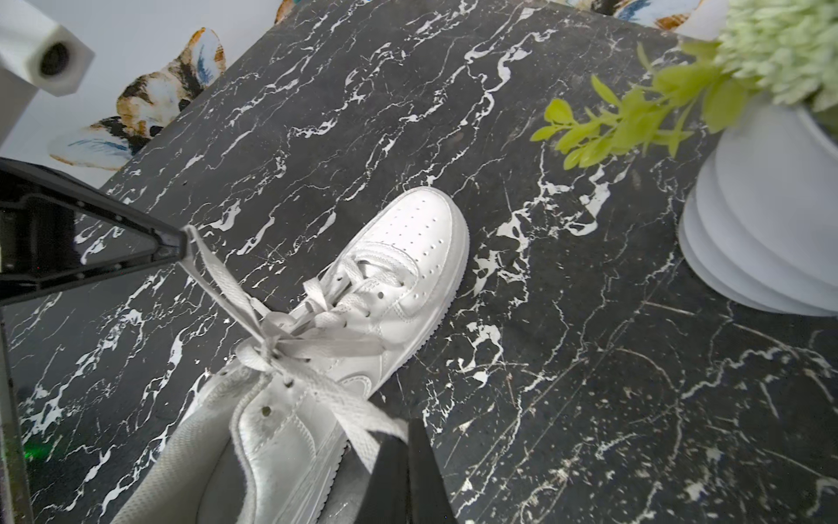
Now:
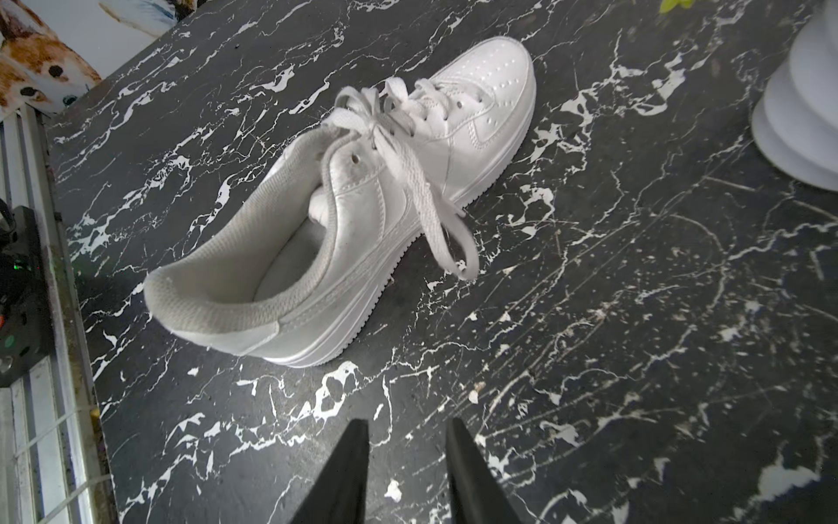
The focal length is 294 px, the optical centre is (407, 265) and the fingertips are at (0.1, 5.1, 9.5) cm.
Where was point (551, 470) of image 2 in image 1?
out of view
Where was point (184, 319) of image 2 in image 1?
out of view
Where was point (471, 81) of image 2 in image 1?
[394, 258]
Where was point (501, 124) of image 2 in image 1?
[431, 291]
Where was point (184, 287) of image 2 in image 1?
out of view
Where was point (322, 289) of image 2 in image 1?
out of view
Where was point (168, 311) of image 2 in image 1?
out of view
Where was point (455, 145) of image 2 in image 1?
[383, 331]
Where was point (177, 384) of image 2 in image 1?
out of view
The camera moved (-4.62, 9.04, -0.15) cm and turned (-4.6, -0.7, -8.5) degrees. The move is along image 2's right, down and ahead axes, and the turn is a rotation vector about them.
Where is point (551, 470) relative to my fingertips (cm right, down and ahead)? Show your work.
Same point in image 1: out of view, so can't triangulate
Depth by eye ~ 17.2 cm
Right of the camera ~ 8.5 cm
Down from the camera ~ 11.2 cm
From the fingertips = (right, down, depth) - fingertips = (8.5, 11.2, 17.2) - (0.1, 5.1, 9.5) = (8.4, 6.1, 7.7) cm
Between the fingers? no
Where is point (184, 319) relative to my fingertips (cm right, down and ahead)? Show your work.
Same point in image 1: out of view, so can't triangulate
Depth by eye ~ 12.4 cm
Right of the camera ~ -9.4 cm
Down from the camera ~ 2.1 cm
From the fingertips = (right, down, depth) - fingertips = (-9.4, 2.1, 12.4) - (0.1, 5.1, 9.5) = (-9.5, -3.0, 2.9) cm
Between the fingers? no
